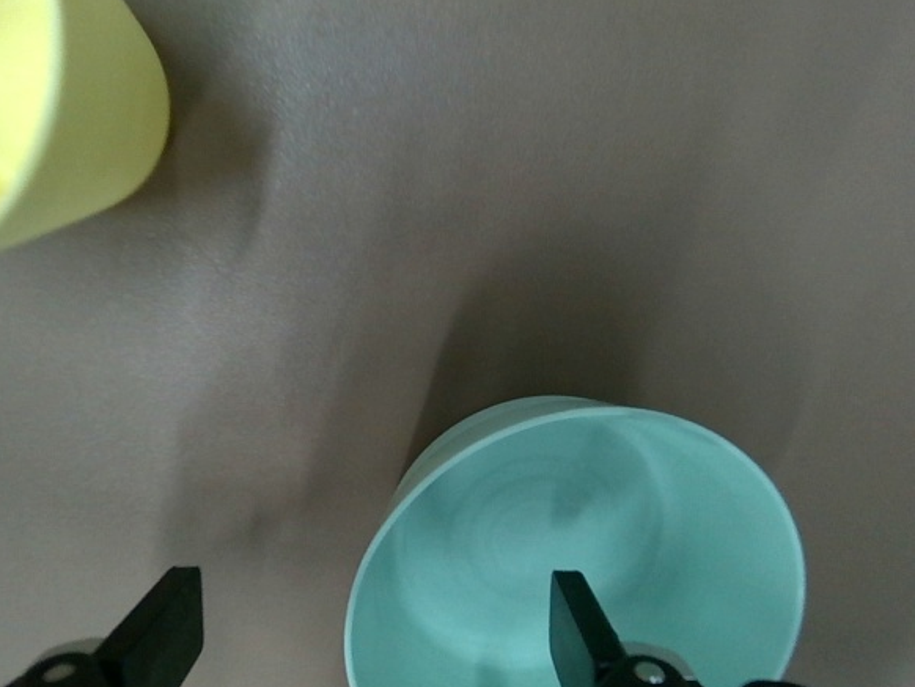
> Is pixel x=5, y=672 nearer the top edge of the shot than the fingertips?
No.
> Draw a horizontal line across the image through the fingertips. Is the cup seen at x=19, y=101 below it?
No.
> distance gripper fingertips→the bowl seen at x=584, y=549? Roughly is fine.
The bowl seen at x=584, y=549 is 7 centimeters away.
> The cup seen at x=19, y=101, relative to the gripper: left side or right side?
Left!
